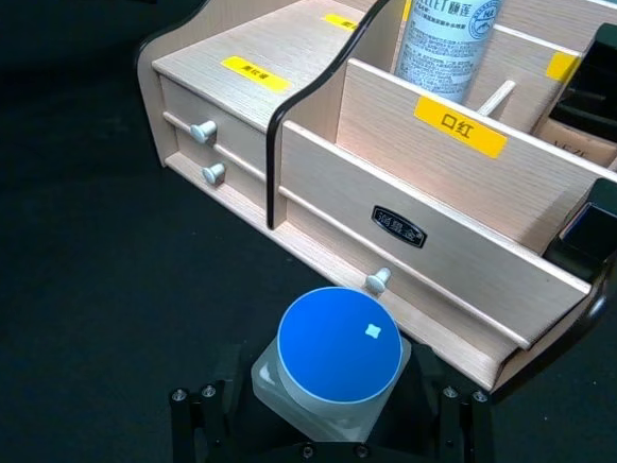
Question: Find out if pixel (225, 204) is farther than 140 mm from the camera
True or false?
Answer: True.

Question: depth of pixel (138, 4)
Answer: 504 mm.

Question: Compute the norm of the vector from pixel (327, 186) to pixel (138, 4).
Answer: 437 mm.

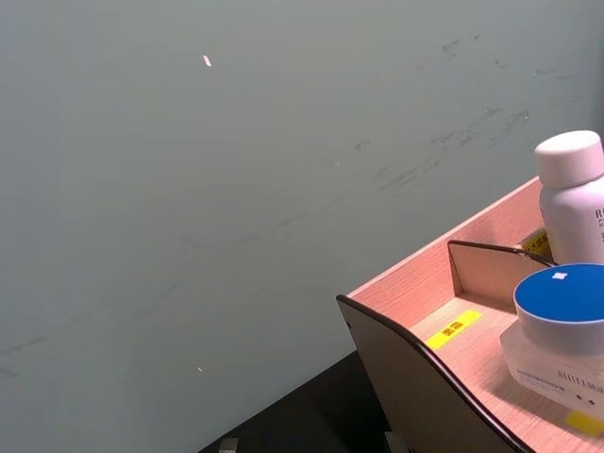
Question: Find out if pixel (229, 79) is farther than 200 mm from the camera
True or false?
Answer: True.

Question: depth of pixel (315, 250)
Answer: 421 mm.

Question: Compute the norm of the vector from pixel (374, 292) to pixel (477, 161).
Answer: 236 mm.

